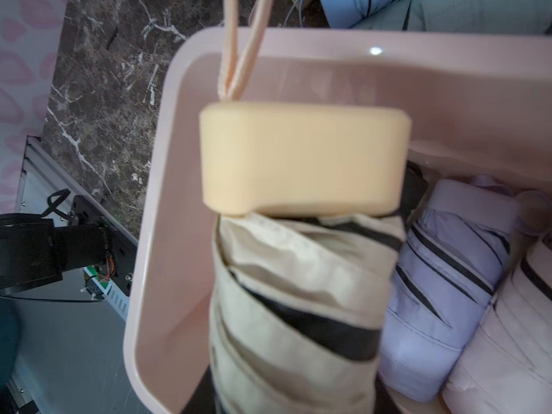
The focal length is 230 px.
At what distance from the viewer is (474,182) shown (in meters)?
0.176

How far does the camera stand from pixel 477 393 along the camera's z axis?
0.154m

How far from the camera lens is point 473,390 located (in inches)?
6.16

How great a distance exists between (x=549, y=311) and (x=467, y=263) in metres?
0.043

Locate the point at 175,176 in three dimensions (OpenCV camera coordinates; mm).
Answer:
(-62, -18, 144)

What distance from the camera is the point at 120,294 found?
0.383 m

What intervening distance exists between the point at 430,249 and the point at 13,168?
0.771 meters

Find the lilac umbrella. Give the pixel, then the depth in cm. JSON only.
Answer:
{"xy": [448, 268], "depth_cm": 16.9}

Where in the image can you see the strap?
(228, 55)

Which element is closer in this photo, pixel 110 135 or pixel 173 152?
pixel 173 152

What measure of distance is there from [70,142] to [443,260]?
1.944ft

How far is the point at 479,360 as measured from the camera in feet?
0.516

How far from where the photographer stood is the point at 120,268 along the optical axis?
0.369 m

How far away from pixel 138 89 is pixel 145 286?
321mm

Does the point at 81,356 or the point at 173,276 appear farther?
the point at 81,356

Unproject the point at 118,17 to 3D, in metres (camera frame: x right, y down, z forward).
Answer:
(-0.249, -0.280, 0.365)

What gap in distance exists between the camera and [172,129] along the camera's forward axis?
131mm

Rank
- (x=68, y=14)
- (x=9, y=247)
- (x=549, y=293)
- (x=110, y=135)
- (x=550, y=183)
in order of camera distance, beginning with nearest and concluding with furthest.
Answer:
(x=549, y=293), (x=550, y=183), (x=9, y=247), (x=110, y=135), (x=68, y=14)

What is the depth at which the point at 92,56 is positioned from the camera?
0.396m
